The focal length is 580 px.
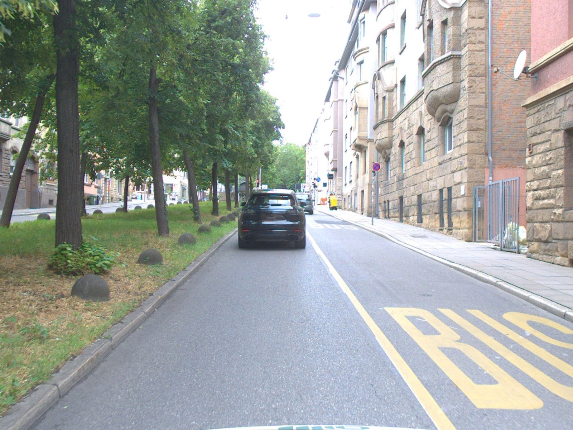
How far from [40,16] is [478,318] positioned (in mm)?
6282

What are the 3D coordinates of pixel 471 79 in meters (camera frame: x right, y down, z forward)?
(6.35, -4.43, 19.79)

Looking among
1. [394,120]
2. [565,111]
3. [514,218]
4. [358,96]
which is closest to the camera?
[565,111]

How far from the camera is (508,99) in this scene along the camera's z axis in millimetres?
19954

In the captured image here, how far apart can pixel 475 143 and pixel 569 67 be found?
6695 mm

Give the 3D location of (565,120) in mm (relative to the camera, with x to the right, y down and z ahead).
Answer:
(6391, -2063, 13166)

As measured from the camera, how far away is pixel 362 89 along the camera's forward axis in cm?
4355

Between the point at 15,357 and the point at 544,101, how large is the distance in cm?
1321

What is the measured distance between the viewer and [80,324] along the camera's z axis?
6440 mm

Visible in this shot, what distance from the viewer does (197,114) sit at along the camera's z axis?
2247cm

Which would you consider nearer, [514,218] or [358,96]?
[514,218]

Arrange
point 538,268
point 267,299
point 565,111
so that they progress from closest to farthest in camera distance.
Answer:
point 267,299 < point 538,268 < point 565,111

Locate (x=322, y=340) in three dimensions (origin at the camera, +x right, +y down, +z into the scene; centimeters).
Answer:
(41, 133, 644)

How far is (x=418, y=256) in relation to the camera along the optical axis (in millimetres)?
15333

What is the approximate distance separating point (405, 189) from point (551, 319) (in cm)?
2171

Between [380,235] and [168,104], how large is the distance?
9748 mm

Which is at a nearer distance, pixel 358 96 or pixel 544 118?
pixel 544 118

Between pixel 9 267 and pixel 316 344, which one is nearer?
pixel 316 344

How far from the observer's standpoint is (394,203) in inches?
1268

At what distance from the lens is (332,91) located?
65.8 m

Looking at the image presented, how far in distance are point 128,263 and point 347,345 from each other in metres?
5.85

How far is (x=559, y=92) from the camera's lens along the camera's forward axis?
1340 centimetres

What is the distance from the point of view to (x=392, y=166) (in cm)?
3294
